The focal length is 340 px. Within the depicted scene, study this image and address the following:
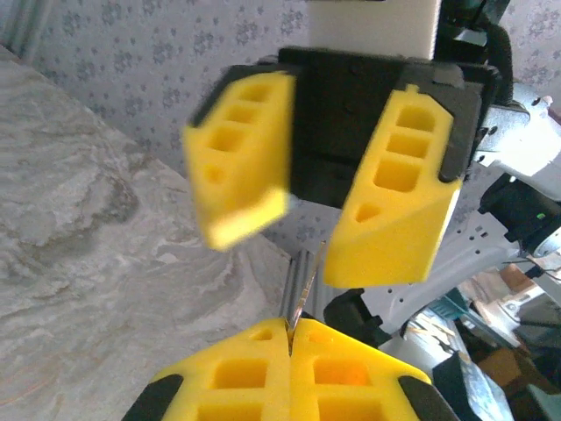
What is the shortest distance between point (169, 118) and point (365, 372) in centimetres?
72.2

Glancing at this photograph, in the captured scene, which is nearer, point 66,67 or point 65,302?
point 65,302

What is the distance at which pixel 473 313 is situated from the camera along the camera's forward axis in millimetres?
1209

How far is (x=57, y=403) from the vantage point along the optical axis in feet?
0.977

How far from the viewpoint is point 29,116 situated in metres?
0.543

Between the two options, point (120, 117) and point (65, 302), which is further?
point (120, 117)

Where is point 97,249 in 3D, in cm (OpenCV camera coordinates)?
(-23.4, 5.0, 44.2)

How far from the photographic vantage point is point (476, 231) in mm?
397

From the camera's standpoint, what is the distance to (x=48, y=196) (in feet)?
1.489

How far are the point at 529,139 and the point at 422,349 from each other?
2.337 feet

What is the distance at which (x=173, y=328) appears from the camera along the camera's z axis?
0.429 m

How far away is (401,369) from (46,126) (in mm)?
649

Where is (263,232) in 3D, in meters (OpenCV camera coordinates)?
(-0.034, 0.051, 0.785)

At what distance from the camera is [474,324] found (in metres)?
1.231

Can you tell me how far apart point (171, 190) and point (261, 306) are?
0.271 meters

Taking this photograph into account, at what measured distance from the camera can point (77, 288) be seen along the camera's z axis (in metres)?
0.385

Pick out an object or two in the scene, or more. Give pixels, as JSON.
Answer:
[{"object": "key", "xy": [308, 289]}]

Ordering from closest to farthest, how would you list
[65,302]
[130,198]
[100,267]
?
[65,302] → [100,267] → [130,198]
